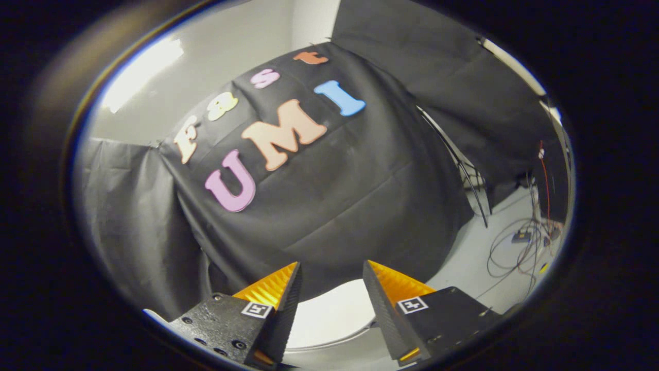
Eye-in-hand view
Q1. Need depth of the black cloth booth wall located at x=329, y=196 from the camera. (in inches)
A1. about 25.9 inches

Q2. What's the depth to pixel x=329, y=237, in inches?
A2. about 25.0 inches

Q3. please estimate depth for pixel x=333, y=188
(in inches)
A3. about 26.1 inches

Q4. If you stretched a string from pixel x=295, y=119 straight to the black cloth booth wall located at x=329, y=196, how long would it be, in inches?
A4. about 17.3 inches

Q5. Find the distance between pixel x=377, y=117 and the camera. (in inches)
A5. about 26.3 inches

